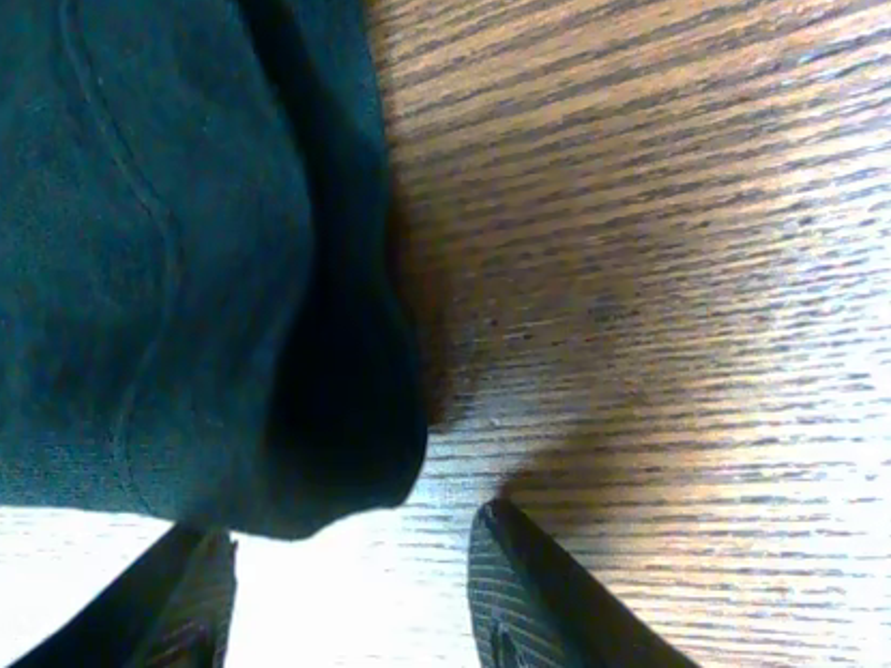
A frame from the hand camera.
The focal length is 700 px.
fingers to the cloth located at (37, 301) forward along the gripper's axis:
0.032 m
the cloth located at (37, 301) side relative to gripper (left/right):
left
